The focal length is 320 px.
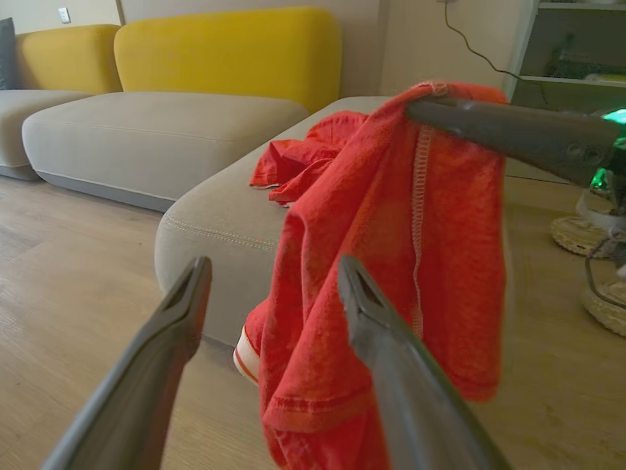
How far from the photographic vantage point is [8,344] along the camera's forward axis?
677 millimetres

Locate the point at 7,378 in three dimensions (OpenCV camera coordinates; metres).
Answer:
(-0.649, 0.308, 0.612)

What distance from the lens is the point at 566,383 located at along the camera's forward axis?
2.166ft

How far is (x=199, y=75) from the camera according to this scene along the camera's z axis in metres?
1.36

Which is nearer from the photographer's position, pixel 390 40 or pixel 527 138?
pixel 527 138

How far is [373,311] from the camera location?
0.08 metres

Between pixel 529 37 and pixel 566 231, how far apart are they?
765 millimetres

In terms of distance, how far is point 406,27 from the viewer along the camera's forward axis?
53.12 inches

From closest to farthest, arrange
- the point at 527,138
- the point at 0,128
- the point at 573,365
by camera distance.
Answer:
the point at 527,138 < the point at 573,365 < the point at 0,128

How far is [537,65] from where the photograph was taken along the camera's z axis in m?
1.26

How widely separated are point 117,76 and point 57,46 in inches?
14.93

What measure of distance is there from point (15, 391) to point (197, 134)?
0.73 metres

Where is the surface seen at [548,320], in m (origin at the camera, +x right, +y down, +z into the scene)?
(0.557, 0.202, 0.796)

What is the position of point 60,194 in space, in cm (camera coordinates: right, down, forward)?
(-110.2, -17.8, 128.5)

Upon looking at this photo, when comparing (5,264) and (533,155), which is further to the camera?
(5,264)

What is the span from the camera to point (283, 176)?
0.51 meters

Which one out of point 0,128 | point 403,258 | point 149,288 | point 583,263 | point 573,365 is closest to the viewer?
point 403,258

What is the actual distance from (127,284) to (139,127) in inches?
19.22

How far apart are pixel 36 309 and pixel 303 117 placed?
101.0cm

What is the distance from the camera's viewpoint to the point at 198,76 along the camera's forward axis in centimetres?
136.2

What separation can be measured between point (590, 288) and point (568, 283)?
0.10m

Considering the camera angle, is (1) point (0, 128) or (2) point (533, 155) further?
(1) point (0, 128)

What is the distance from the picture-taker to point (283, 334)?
0.611ft
